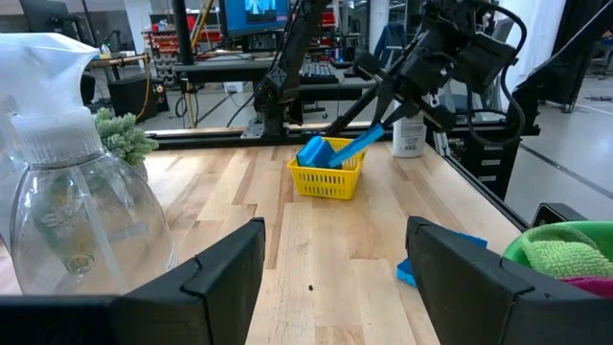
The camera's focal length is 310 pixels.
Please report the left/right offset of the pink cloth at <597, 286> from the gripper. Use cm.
Approximately 11.8 centimetres to the right.
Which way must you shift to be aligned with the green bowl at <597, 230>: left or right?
Pretty sure it's right.
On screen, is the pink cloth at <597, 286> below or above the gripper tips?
The pink cloth at <597, 286> appears below the gripper tips in the picture.
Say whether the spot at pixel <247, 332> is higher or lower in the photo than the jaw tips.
In the photo, the spot at pixel <247, 332> appears lower than the jaw tips.
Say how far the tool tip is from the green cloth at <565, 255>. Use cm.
Close to 12.0 centimetres.
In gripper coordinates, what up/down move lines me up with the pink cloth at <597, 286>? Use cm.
The gripper's vertical error to the pink cloth at <597, 286>, expressed in its own frame, is 3.7 centimetres down.
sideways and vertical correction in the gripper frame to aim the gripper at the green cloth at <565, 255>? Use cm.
Move the gripper 11.3 centimetres to the right and 3.1 centimetres down.
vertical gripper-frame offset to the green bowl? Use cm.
I'd say 4.3 centimetres down.
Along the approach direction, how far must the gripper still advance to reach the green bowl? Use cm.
The green bowl is 7.3 centimetres ahead.
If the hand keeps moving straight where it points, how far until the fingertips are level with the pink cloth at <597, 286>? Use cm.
Approximately 1.5 centimetres.
